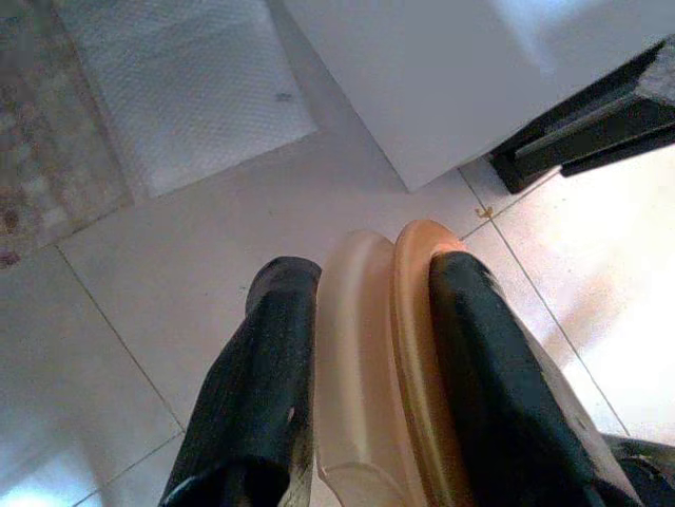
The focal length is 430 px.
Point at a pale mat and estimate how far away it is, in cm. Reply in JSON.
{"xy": [179, 85], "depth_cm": 65.0}
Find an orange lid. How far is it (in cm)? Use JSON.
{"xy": [417, 348], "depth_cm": 7.2}
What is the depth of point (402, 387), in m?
0.069
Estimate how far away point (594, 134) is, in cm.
50.4
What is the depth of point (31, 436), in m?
0.603
